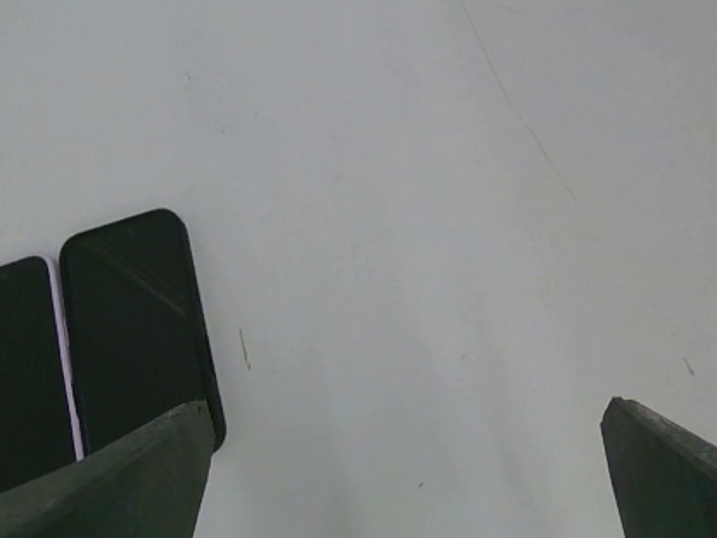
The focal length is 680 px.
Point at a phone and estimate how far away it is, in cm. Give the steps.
Pixel: (140, 352)
Edges: (70, 351), (204, 326)
Apparent span = √((204 − 70)² + (351 − 326)²) = 136 px
Real span ≈ 7.6 cm
Distance = focal length × real span / apparent span = 680 × 7.6 / 136 = 38.0 cm
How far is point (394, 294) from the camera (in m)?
0.382
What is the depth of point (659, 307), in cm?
36.6
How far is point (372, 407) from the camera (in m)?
0.362
